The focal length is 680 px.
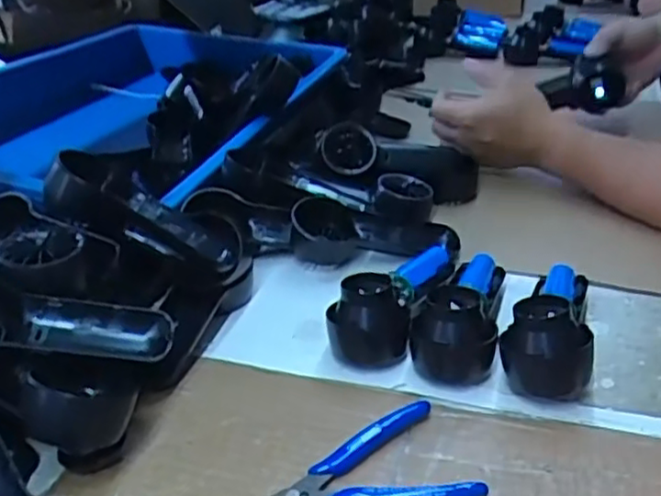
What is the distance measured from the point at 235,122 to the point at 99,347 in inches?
16.53

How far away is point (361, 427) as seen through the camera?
0.44 metres

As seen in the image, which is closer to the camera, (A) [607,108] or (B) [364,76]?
(A) [607,108]

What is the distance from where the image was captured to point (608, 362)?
0.49 m

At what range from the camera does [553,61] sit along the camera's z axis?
103.7cm

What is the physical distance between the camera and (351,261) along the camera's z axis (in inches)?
24.36

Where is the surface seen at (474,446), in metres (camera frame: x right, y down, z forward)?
(0.089, 0.124, 0.421)

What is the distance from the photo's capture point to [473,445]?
422 mm

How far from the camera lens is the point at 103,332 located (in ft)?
1.49

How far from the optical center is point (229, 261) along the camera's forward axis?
1.753 ft

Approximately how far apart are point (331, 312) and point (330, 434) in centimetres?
10.3

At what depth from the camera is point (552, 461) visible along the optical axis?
40.5 cm

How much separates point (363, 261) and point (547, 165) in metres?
0.25

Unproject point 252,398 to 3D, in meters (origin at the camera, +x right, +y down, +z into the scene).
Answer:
(-0.053, 0.103, 0.471)

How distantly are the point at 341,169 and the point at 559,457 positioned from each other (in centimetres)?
36.9

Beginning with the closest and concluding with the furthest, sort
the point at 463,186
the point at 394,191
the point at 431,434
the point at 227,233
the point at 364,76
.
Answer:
the point at 431,434
the point at 227,233
the point at 394,191
the point at 463,186
the point at 364,76

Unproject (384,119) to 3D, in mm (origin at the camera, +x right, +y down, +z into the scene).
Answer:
(72, -171, 905)

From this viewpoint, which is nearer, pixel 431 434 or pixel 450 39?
pixel 431 434

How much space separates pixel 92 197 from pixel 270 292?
0.539 feet

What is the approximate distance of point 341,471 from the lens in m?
0.40

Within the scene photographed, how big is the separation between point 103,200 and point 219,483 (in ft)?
0.73

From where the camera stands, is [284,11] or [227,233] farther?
[284,11]

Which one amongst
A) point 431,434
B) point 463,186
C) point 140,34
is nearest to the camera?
point 431,434
